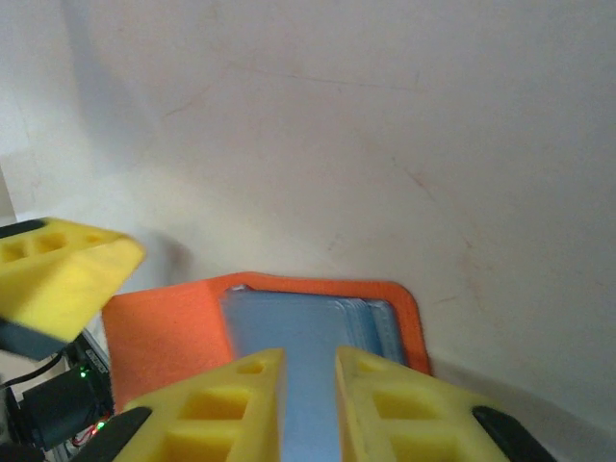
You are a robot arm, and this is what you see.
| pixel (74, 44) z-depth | 200 mm |
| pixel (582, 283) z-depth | 67 mm |
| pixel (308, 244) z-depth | 115 mm |
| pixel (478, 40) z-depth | 68 mm |
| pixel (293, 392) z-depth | 131 mm |
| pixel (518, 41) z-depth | 64 mm |
